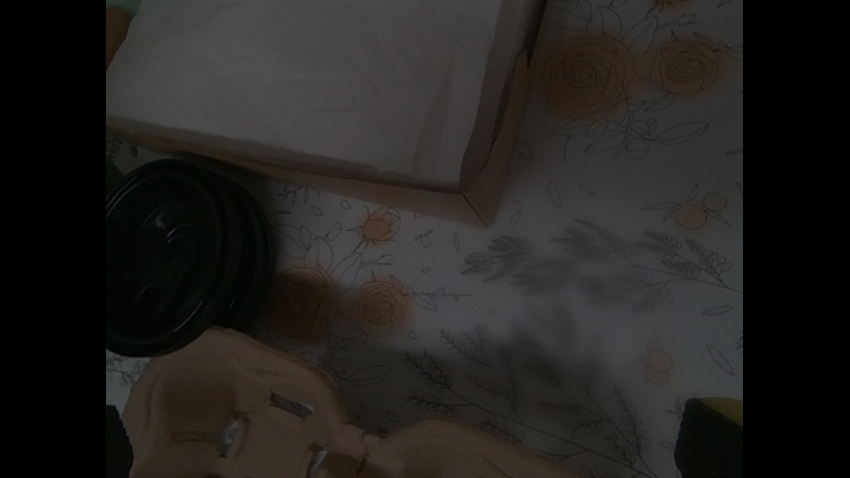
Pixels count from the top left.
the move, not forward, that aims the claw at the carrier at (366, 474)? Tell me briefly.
Needs 0.012m left and 0.107m down to point at the carrier at (366, 474).
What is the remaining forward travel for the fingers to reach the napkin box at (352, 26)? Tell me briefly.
Around 0.191m forward.
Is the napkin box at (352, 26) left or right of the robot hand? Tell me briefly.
Pretty sure it's left.
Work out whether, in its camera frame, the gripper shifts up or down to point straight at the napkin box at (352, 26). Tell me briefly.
Nudge it up.
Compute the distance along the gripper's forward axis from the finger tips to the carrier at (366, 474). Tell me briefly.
I'd say 0.081m.
